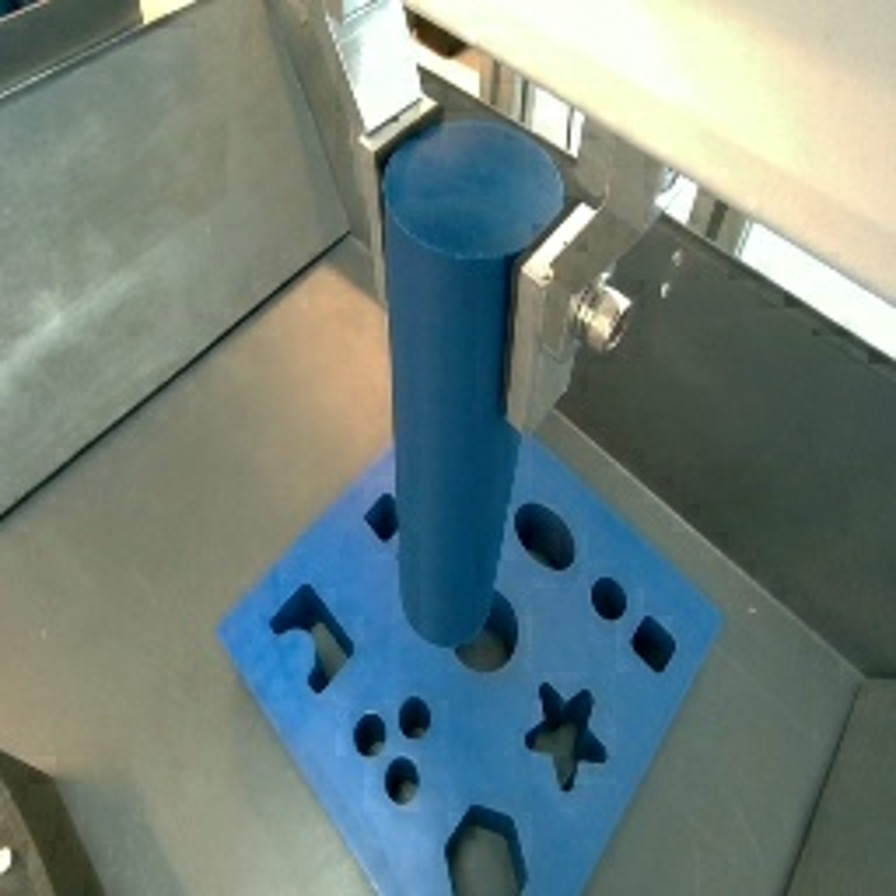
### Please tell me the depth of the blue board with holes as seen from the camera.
approx. 0.36m

